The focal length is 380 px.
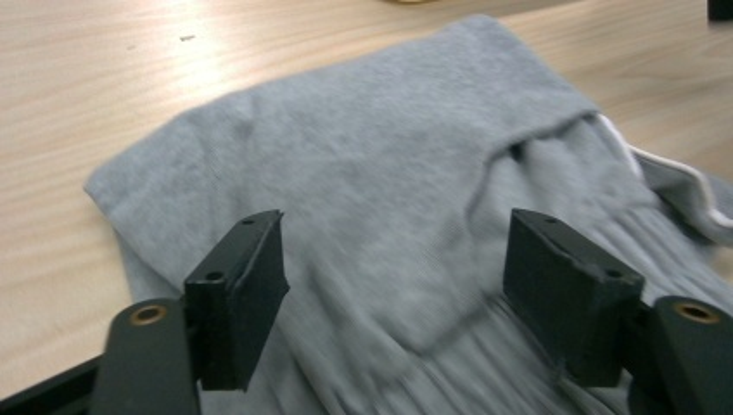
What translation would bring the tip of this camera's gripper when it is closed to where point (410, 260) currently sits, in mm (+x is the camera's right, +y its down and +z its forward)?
(4, 9, 4)

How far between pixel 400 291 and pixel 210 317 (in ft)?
0.184

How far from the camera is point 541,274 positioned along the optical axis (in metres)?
0.084

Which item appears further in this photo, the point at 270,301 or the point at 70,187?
the point at 70,187

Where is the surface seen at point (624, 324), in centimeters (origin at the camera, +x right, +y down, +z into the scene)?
(4.7, 2.1, 6.7)

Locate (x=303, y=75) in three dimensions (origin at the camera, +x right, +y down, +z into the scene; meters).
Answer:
(-0.031, -0.065, 0.185)

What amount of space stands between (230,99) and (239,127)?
1.7 centimetres

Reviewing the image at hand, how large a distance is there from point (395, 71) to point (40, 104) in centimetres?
18.4

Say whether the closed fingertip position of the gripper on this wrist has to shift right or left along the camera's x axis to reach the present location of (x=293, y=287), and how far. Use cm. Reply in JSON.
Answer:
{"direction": "left", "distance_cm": 3.2}

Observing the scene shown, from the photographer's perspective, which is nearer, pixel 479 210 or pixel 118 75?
pixel 479 210

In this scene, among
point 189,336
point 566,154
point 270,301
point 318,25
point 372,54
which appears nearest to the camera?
point 189,336

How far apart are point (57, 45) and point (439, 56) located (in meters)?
0.224

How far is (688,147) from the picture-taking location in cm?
21.7

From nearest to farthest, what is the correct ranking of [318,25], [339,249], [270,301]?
[270,301] → [339,249] → [318,25]

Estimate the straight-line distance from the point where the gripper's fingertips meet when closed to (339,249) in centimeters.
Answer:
2.0

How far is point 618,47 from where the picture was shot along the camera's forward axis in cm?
27.4

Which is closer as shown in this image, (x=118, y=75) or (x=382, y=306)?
(x=382, y=306)

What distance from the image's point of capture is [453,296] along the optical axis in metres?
0.109

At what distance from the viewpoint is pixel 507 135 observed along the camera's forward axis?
0.157 meters

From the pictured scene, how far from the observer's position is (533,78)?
18.5cm

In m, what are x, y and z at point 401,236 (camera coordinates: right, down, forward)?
(0.012, 0.009, 0.125)

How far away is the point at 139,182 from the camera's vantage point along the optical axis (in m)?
0.150

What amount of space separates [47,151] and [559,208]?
227 millimetres

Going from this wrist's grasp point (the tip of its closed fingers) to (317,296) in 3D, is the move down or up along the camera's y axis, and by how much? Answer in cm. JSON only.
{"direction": "down", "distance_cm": 1.9}

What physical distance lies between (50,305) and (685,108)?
35.1cm

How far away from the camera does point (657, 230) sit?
0.432 feet

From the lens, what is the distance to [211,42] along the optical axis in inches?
9.28
